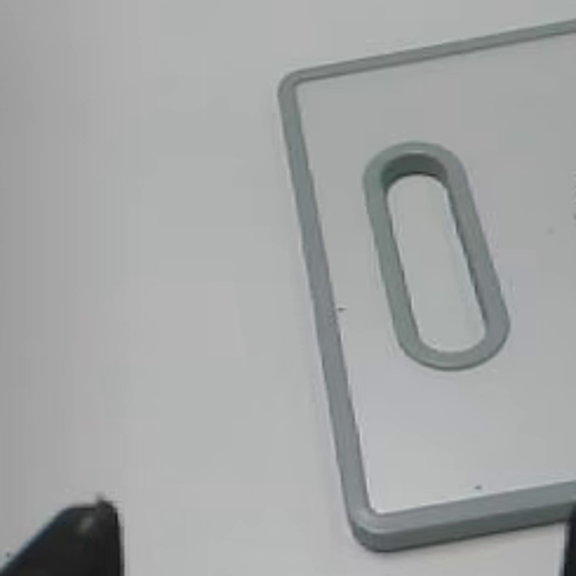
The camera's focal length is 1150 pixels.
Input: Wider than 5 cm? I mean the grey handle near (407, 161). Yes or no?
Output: no
